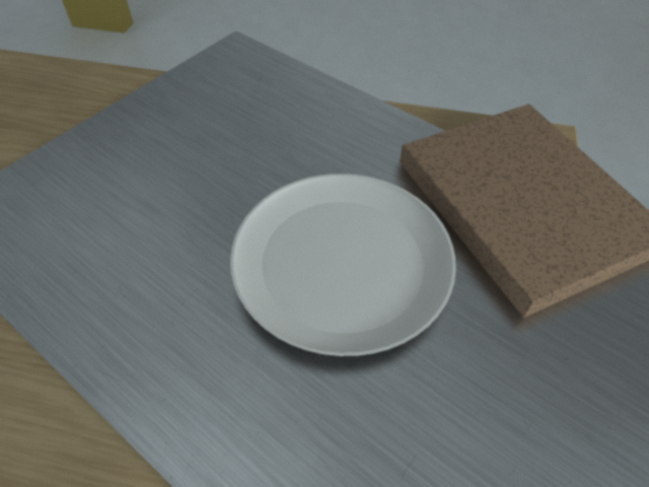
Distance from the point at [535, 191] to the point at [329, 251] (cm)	17.1
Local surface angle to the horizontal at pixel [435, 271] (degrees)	22
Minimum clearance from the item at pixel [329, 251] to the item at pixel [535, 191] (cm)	1.3
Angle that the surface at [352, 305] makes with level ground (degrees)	0
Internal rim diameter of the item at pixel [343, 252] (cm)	16.0
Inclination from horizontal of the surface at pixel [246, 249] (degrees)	26
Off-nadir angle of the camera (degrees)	38
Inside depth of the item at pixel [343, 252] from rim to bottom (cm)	1.1
